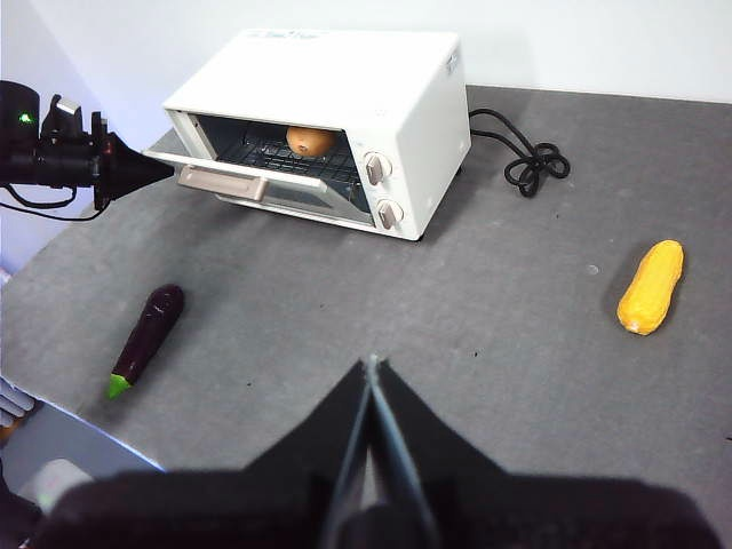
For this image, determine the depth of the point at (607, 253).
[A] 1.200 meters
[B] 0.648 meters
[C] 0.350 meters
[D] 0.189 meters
B
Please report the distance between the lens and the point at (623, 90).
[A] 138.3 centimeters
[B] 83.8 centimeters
B
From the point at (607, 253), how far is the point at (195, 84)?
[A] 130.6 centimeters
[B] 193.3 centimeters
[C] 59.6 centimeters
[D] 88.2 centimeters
C
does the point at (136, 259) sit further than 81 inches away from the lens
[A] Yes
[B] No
B
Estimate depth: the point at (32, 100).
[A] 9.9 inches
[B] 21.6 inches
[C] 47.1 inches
B
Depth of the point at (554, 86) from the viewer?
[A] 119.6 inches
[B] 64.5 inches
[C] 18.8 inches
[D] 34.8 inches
D
